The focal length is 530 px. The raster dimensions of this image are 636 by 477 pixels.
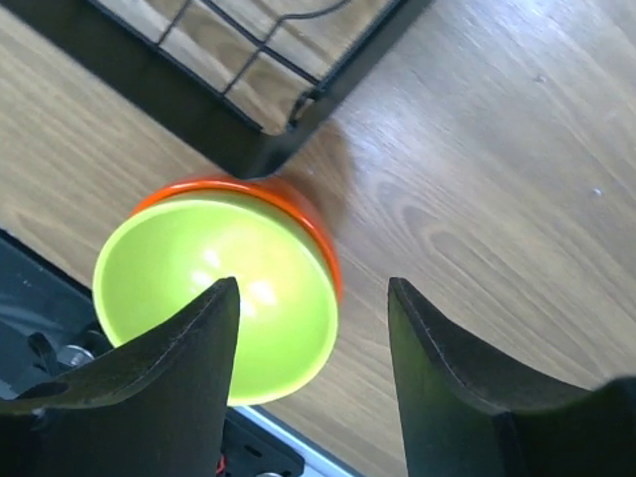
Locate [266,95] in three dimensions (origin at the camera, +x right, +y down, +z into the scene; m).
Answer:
(-0.026, -0.073, 0.263)

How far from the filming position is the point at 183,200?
0.213 metres

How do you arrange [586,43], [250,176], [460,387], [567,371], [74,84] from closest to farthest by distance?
[460,387]
[250,176]
[586,43]
[74,84]
[567,371]

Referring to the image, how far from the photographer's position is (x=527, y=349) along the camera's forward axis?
331mm

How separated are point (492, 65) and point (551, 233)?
101 mm

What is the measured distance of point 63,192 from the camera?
0.311m

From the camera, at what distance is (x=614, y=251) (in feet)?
0.939

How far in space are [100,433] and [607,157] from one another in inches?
10.58

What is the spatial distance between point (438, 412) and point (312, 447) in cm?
36.0

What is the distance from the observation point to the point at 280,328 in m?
0.273

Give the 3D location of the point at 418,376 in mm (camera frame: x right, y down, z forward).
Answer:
(18, 25, 95)

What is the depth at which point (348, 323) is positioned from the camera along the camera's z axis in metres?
0.338

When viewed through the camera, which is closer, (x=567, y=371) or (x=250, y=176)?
(x=250, y=176)

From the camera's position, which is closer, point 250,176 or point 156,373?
point 156,373

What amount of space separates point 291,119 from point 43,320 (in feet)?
0.794

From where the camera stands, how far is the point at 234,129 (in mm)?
236

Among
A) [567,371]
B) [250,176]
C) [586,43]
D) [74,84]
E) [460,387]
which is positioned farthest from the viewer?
[567,371]

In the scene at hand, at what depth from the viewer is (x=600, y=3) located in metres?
0.222

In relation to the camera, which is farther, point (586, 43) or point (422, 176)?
point (422, 176)

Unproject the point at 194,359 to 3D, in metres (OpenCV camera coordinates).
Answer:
(-0.023, 0.023, 0.100)

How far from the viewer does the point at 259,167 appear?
21.7 cm

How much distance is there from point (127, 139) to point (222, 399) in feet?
0.668

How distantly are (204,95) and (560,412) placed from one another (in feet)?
0.743
